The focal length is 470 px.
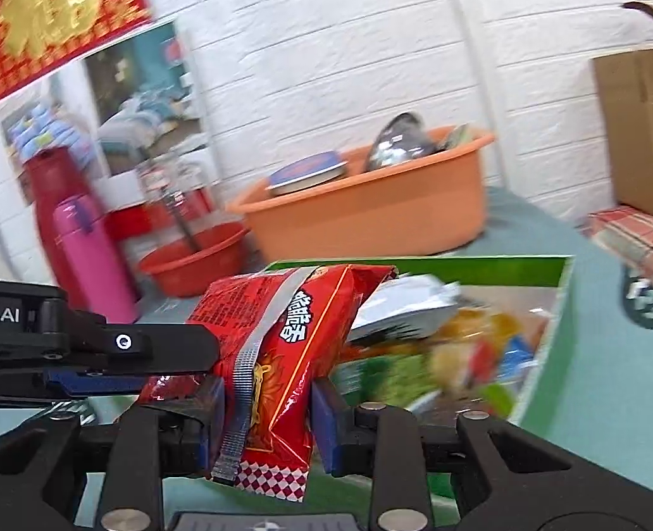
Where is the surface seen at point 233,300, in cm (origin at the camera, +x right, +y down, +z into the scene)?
(-3.2, 1.2, 16.2)

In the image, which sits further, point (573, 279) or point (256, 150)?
point (256, 150)

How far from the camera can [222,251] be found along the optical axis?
2.139ft

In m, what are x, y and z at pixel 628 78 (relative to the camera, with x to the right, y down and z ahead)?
(0.472, -0.282, 0.575)

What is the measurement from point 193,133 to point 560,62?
2.054 ft

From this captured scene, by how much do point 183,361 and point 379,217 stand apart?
0.395 m

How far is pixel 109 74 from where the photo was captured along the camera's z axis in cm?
68.2

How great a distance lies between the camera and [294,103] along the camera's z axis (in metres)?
0.720

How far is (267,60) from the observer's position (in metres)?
0.696

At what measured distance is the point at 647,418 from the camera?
219mm

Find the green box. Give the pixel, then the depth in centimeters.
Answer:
(544,352), 21.1 centimeters

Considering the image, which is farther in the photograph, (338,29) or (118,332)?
(338,29)

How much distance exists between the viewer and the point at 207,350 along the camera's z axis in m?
0.140

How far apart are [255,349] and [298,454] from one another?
0.035 meters

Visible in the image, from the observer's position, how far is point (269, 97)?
71.6 centimetres

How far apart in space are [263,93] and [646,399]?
0.667 m

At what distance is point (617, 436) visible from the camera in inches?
8.59

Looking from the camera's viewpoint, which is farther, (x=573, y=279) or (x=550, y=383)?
(x=573, y=279)
